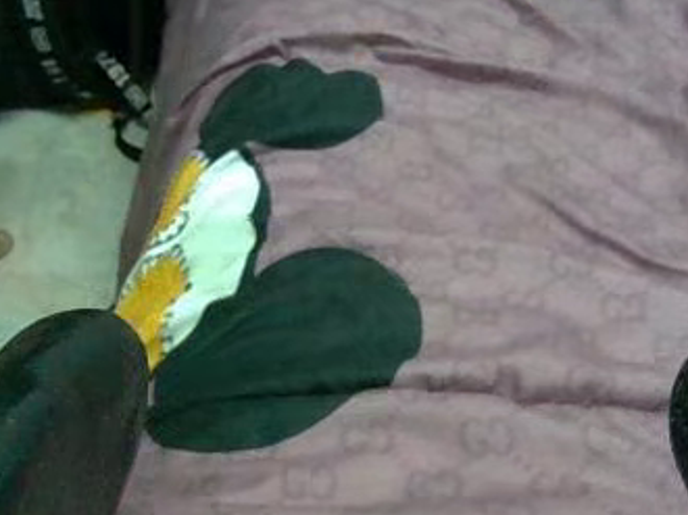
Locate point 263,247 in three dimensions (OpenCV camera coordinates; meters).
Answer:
(-0.032, -0.004, 0.337)

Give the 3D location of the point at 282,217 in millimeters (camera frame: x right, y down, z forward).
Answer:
(-25, -16, 350)

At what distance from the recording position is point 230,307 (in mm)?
317

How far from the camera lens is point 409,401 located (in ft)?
0.847

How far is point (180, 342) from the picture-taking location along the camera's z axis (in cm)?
32.2

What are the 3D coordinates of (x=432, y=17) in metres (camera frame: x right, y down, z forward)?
(0.053, -0.143, 0.516)

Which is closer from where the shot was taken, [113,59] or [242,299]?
[242,299]

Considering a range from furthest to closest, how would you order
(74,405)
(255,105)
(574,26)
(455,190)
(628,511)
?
(574,26), (255,105), (455,190), (628,511), (74,405)

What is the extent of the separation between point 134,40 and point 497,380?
0.957 meters

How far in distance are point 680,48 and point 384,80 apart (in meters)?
0.203

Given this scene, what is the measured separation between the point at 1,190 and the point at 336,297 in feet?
2.665

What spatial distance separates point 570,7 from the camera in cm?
55.3

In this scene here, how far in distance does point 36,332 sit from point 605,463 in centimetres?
19.0

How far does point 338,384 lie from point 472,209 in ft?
0.427

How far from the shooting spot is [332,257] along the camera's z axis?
32.5 cm

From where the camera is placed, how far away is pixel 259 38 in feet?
1.607

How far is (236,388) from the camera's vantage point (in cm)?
27.7

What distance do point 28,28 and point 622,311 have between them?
0.930m

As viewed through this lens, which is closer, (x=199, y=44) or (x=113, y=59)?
(x=199, y=44)

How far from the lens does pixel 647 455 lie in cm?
24.3

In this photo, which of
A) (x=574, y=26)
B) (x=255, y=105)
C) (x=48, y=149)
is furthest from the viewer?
(x=48, y=149)

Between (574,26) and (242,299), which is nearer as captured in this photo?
(242,299)

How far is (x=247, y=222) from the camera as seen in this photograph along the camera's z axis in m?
0.353
